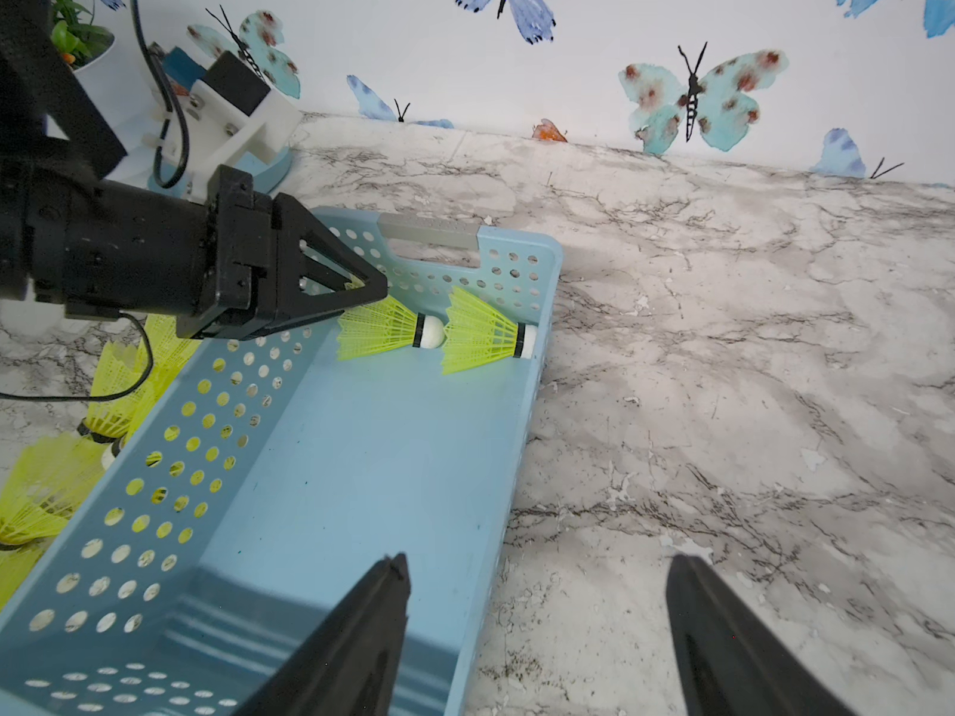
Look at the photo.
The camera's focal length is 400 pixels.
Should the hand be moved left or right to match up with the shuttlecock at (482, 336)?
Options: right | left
left
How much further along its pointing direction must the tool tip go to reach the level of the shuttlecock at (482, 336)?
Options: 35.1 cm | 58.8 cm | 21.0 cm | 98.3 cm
21.0 cm
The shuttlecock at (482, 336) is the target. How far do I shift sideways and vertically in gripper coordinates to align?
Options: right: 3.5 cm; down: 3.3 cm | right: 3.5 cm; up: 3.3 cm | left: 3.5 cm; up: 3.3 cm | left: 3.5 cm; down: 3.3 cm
left: 3.5 cm; down: 3.3 cm
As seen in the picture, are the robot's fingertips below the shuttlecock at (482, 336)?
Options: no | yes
yes
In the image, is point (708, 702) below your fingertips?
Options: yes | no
yes
